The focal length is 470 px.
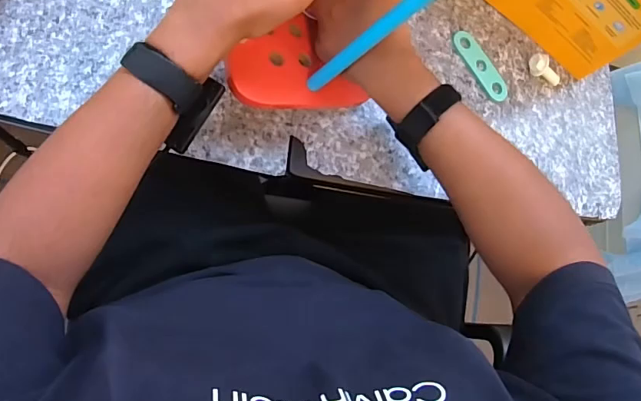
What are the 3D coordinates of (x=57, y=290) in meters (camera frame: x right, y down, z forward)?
(-0.186, 0.074, 0.302)

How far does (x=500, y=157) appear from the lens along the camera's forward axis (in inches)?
14.70

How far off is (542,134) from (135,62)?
0.50m

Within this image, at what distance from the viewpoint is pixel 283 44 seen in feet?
1.42

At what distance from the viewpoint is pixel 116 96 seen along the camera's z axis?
0.30m

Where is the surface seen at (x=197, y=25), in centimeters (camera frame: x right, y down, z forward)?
(-8.8, -12.5, 31.4)

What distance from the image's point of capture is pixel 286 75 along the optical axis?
0.43 meters

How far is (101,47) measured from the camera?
0.43 m

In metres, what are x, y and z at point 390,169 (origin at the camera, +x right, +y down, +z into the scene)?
(0.075, -0.032, 0.500)

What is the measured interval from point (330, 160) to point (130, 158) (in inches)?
8.80

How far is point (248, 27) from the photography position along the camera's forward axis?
33.3 centimetres

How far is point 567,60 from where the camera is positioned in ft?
1.91

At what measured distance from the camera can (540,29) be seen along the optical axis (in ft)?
1.85

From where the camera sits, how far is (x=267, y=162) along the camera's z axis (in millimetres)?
466
